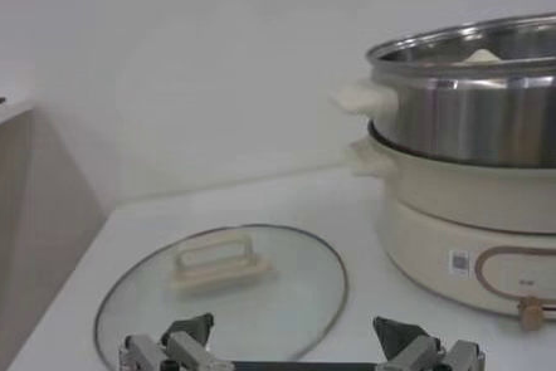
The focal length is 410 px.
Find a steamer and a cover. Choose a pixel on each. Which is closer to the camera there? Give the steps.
Steamer: at (528, 177), depth ≈ 29.2 cm
Cover: at (223, 291), depth ≈ 46.6 cm
Compare the depths: 29.2 < 46.6
Closer to the camera: steamer
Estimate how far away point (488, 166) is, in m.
0.301
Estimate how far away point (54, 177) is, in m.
0.719
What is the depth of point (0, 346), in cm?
87.8
